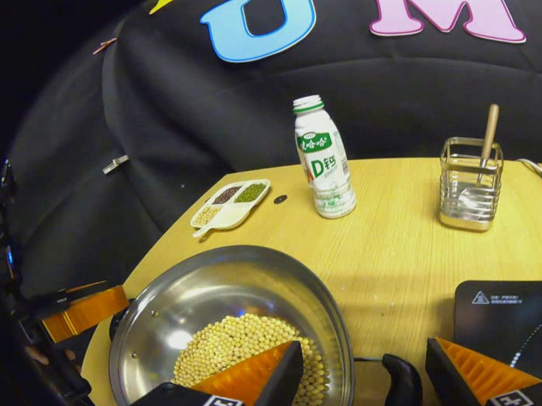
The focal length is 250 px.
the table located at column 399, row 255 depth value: 259 mm
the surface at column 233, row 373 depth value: 98 mm
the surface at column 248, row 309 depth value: 251 mm
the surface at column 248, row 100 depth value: 675 mm
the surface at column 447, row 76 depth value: 408 mm
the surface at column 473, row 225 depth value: 226 mm
